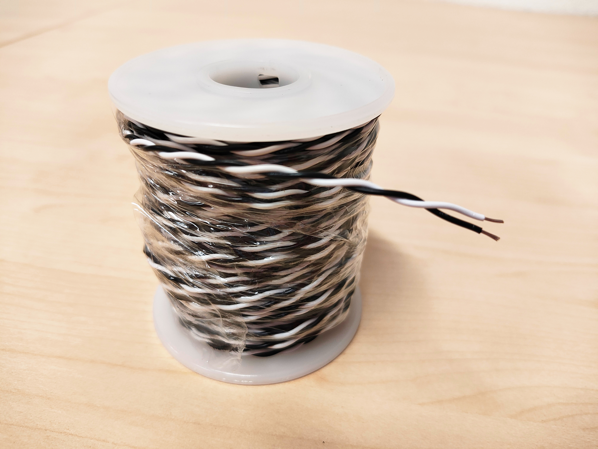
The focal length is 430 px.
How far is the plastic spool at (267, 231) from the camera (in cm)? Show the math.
Opposite edges: (249, 38), (249, 384)
True size ≈ 10.5 cm
Size in pixels = 384 − 38 = 346 px
Distance from the camera = focal length × true size / size in pixels = 430 × 10.5 / 346 = 13.0 cm
